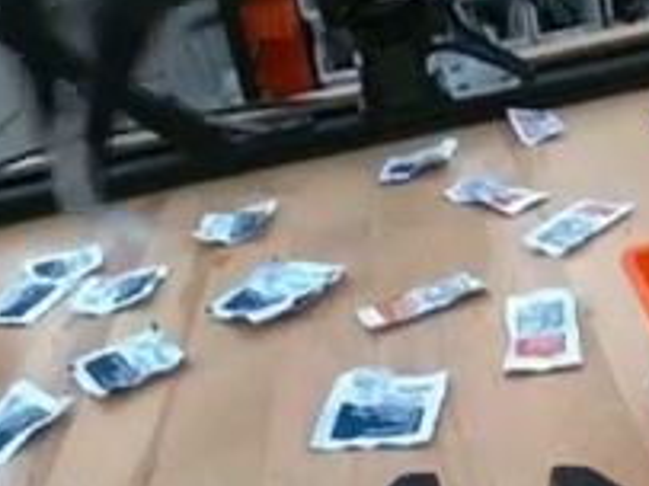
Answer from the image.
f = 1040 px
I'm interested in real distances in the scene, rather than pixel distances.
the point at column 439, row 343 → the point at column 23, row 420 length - 19.3 cm
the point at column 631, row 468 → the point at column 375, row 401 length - 11.2 cm
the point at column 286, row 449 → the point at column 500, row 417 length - 8.5 cm
